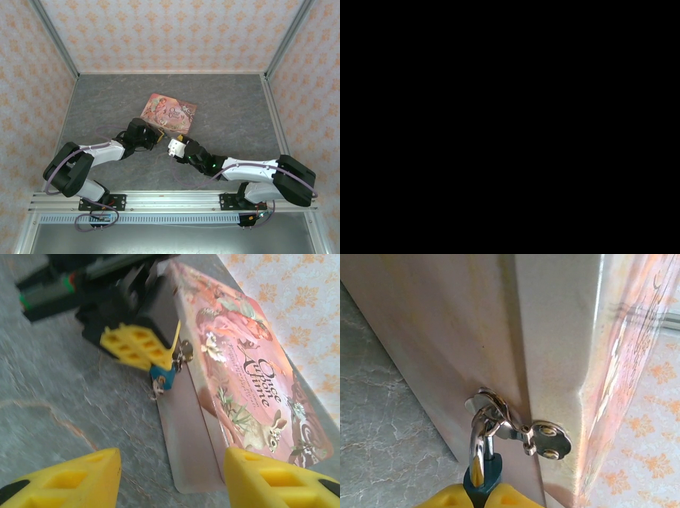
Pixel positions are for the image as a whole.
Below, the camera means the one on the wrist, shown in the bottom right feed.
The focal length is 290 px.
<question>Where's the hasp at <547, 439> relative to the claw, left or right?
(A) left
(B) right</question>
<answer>B</answer>
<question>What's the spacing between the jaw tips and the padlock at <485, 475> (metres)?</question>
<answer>0.010 metres</answer>
